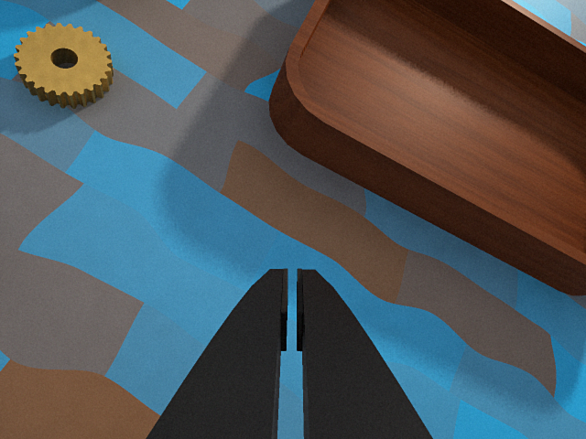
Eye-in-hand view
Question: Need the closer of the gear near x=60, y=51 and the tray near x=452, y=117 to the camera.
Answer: That would be the gear.

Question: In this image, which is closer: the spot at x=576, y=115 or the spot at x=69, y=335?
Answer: The nearer one is the spot at x=69, y=335.

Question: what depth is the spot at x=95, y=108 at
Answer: The spot at x=95, y=108 sits about 23.3cm away.

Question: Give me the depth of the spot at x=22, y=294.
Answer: The depth is 19.3cm.

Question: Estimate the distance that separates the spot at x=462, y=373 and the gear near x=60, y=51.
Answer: About 28.7cm, straight-line.

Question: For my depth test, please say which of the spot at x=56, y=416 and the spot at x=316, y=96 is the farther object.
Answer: The spot at x=316, y=96 lies farther out.

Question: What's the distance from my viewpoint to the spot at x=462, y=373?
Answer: 24.6cm.

